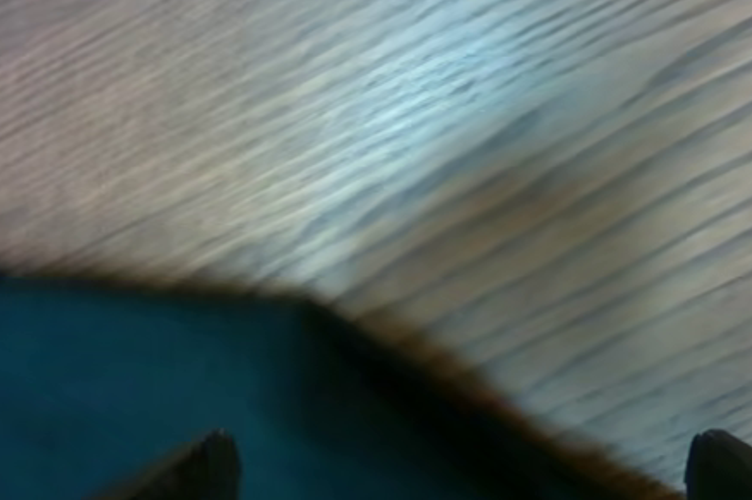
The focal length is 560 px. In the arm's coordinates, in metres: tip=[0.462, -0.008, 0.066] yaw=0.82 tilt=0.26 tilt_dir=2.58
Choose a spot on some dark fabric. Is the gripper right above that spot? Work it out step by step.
Dark fabric: pixel (78, 375)
Going straight down, the gripper lands at: (474, 331)
Offset right in the image ≈ -0.127 m
Offset up in the image ≈ -0.020 m
Image right, in the arm's axes = (cos(yaw), sin(yaw)) = (cos(0.82), sin(0.82)) = (0.682, 0.731)
Image up, in the arm's axes = (-sin(yaw), cos(yaw)) = (-0.731, 0.682)
Move = offset right × image right + offset up × image up = -0.127 × (0.682, 0.731) + (-0.020) × (-0.731, 0.682) = (-0.072, -0.106) m
Goal = tip + move = (0.462, -0.008) + (-0.072, -0.106) = (0.390, -0.114) m
Distance to move = √((-0.072)² + (-0.106)²) = 0.128 m
Lined up (within 0.02 m)? 0.128 ≥ 0.02, so no
